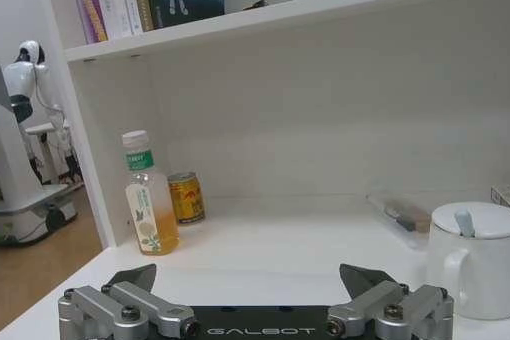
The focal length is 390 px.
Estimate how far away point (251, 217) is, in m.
0.743
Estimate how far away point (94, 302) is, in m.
0.153
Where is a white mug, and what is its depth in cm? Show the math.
Position in the image: (479, 258)
Edges: (473, 318), (480, 202)
Apparent size = sqrt((480 - 473)^2 + (318 - 202)^2) = 116 px
Actual size: about 12.1 cm
Depth = focal length * actual size / apparent size = 390 * 12.1 / 116 = 40.7 cm
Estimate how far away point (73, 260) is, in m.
2.444
